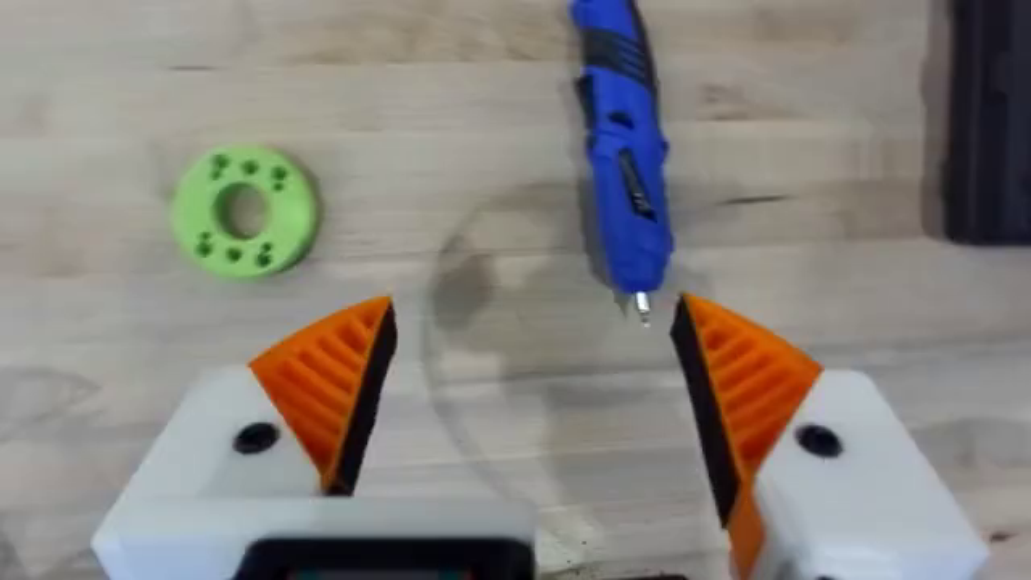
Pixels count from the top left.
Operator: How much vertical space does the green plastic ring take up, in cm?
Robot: 2.2 cm
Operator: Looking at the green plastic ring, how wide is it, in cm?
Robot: 9.1 cm
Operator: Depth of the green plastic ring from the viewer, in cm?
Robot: 38.3 cm
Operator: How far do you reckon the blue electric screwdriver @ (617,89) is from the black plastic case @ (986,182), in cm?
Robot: 25.2 cm
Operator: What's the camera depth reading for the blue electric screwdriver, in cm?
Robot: 37.6 cm
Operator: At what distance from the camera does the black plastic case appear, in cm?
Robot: 38.7 cm
